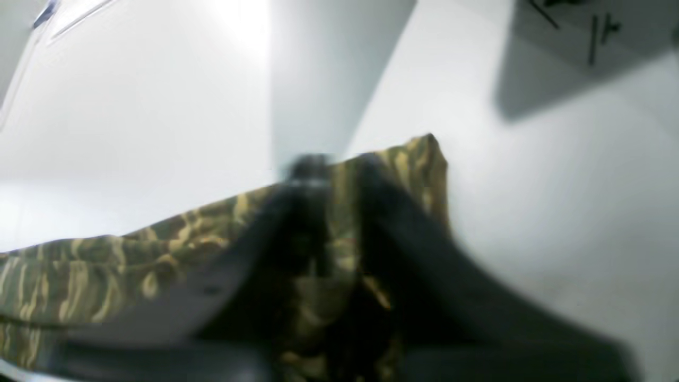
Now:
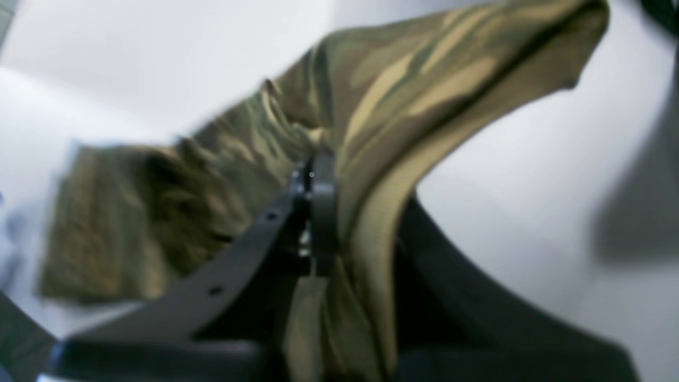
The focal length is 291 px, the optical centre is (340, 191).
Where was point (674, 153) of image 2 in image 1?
[522, 39]
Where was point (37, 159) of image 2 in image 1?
[24, 240]
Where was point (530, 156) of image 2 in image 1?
[430, 77]
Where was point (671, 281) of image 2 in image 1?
[561, 117]
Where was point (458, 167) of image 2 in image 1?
[383, 103]
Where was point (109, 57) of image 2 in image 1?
[85, 132]
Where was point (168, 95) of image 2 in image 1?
[142, 140]
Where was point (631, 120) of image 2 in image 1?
[485, 31]
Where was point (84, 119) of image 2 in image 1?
[68, 188]
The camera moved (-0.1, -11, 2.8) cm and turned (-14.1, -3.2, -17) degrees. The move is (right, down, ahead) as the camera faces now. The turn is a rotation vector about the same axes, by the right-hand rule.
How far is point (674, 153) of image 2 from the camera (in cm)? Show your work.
Match in image 1: (522, 39)
Lens distortion: too large to triangulate
Depth ≈ 18.1 cm
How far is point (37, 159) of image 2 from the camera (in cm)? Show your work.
Match in image 1: (24, 240)
Lens distortion: too large to triangulate
Depth ≈ 36.1 cm
